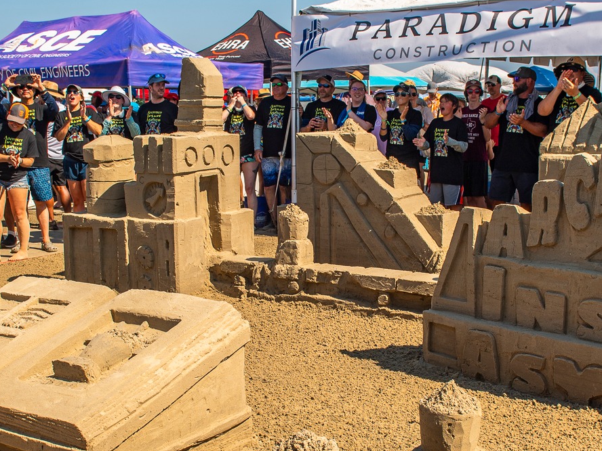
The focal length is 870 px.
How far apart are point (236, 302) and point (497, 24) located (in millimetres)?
3997

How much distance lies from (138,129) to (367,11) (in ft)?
9.43

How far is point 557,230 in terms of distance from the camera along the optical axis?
5011mm

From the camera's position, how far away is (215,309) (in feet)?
14.2

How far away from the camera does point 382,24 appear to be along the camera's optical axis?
31.1 ft

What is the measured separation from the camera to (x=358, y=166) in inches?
296

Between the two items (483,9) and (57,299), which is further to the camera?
(483,9)

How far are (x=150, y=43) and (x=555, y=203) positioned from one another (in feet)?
32.5

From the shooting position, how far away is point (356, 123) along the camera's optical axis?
853 cm

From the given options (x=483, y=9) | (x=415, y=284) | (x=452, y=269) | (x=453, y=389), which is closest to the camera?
(x=453, y=389)

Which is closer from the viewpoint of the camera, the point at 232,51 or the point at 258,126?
the point at 258,126

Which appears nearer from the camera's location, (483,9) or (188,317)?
(188,317)

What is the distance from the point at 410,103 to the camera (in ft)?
29.9

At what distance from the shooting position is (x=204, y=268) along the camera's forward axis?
7424 millimetres

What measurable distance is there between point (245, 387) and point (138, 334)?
99 centimetres

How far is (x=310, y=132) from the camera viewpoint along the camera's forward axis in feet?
26.2

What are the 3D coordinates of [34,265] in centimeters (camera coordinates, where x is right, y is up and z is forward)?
(-272, -41, 885)

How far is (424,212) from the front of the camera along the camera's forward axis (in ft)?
24.2

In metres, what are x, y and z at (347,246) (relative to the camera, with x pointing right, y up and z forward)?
(0.41, -0.19, 7.73)

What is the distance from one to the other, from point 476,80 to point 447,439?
5.74 metres

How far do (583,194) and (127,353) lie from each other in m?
2.64

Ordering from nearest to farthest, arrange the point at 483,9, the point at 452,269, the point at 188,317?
the point at 188,317 → the point at 452,269 → the point at 483,9

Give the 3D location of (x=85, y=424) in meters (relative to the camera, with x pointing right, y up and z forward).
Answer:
(-0.89, -0.83, 3.55)
